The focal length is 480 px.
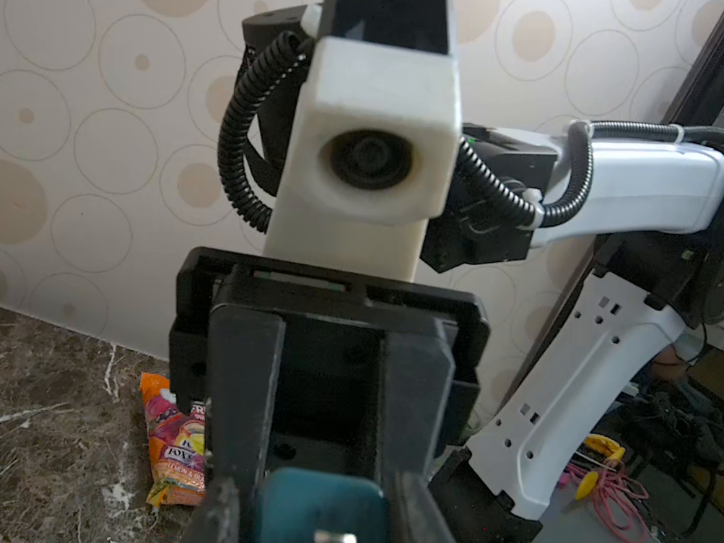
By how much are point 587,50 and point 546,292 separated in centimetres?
32.9

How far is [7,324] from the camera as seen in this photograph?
1.737ft

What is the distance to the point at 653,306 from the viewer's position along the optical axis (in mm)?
403

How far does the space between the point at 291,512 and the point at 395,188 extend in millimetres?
65

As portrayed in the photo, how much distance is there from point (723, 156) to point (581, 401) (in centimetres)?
19.6

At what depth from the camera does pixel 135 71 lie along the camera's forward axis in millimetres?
552

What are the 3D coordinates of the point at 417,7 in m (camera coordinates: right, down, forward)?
(0.011, -0.052, 0.100)

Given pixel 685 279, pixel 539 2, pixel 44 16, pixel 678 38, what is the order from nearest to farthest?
pixel 685 279 → pixel 44 16 → pixel 539 2 → pixel 678 38

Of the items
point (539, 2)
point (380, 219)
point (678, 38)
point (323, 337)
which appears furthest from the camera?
point (678, 38)

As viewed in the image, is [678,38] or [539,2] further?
[678,38]

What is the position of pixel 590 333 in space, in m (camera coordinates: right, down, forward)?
(0.182, 0.045, 0.422)

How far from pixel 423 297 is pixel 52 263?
0.63 m

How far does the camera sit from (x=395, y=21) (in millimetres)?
97

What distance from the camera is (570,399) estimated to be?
0.42 m

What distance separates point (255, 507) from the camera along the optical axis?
92 millimetres

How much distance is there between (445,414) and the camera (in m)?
0.15

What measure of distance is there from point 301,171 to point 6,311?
60.8 centimetres

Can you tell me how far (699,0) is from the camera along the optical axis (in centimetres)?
65.9

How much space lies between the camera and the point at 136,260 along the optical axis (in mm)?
637

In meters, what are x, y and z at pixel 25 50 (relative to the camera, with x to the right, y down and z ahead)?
(-0.405, -0.248, 0.519)

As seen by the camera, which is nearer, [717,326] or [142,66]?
[717,326]

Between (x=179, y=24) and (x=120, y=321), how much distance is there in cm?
38.7

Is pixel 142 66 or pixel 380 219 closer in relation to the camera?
pixel 380 219
